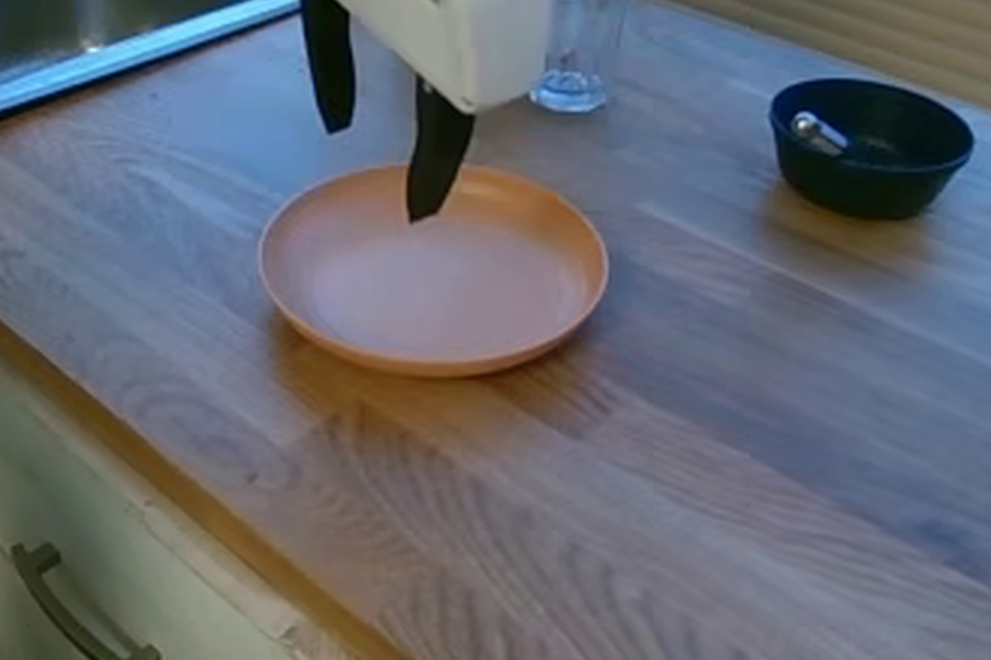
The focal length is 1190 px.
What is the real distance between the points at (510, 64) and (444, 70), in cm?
3.2
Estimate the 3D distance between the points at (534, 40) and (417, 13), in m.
0.054
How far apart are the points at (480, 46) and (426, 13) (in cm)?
4.1
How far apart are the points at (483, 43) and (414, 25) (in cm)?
5.2
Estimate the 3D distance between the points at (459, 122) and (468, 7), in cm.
9.3
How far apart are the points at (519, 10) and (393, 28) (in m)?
0.076
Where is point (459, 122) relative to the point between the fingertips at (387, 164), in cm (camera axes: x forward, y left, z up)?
-7.8, -3.1, 1.7
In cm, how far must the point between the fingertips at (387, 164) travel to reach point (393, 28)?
11.0
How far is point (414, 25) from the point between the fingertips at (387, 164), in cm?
12.5
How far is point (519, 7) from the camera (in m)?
0.458
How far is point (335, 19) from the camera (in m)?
0.594
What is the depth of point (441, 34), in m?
0.483
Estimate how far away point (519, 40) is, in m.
0.465
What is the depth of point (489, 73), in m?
0.466
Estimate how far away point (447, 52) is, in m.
0.483
